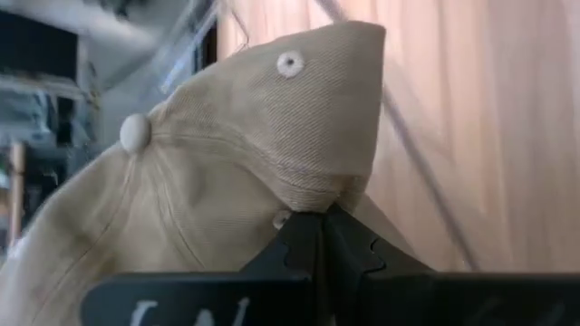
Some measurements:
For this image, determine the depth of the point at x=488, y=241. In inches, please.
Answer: It's about 5.8 in away.
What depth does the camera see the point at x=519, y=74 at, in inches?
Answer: That's 5.5 in.
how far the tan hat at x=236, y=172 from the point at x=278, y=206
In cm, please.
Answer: Best guess: 2.0 cm.
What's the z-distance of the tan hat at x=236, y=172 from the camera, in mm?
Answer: Close to 108 mm.
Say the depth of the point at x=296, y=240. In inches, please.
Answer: 2.9 in or so.
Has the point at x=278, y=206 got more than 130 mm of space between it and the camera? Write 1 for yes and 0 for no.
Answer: 0
